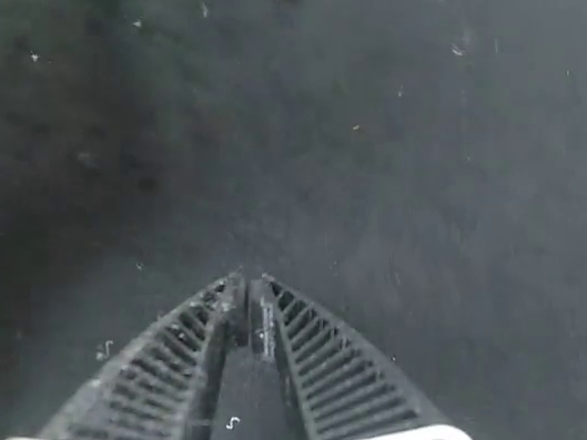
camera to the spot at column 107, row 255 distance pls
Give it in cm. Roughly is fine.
17 centimeters

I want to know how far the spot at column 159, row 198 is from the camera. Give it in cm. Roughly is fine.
18 centimeters

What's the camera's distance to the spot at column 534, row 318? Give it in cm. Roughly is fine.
19 centimeters

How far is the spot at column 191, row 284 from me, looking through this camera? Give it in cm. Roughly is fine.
17 centimeters

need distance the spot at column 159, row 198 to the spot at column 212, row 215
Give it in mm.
19 millimeters

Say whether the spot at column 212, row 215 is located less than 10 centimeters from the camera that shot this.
no

